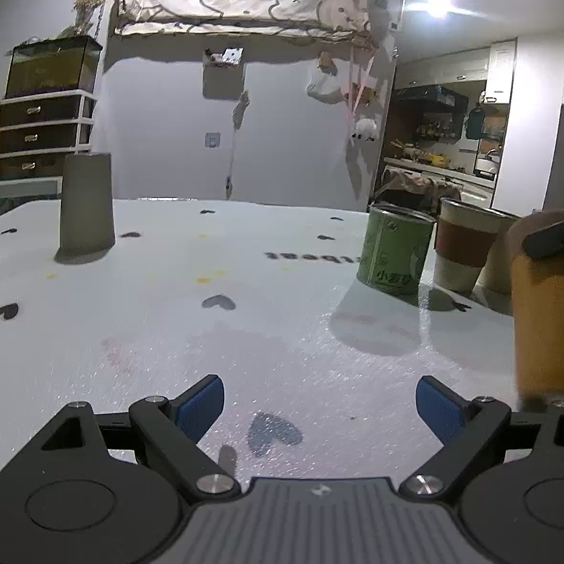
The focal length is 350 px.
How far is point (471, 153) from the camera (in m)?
2.69
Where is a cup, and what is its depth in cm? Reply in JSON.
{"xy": [467, 231], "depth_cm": 36.5}
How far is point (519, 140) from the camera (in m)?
1.73
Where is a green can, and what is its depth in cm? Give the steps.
Pixel: (398, 235)
Endpoints: (364, 242), (425, 257)
Apparent span = √((425 − 364)² + (257 − 242)²) = 63 px
True span ≈ 6.6 cm
Distance from the camera = focal length × true span / apparent span = 350 × 6.6 / 63 = 36.7 cm
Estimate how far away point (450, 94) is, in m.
2.60
